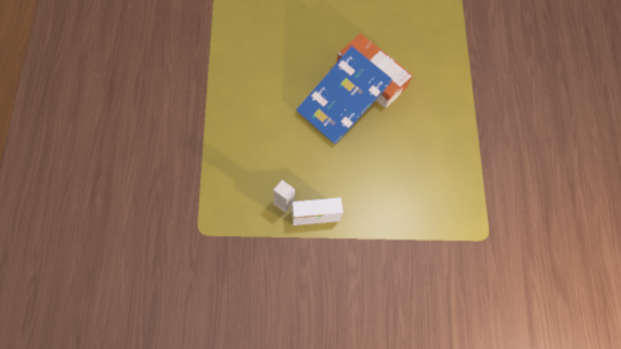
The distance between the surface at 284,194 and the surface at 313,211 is 4.8 cm.
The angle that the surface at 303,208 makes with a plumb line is 90 deg.
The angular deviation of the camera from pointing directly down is 21 deg.
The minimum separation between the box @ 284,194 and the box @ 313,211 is 0.5 cm.
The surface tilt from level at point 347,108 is 21 deg.
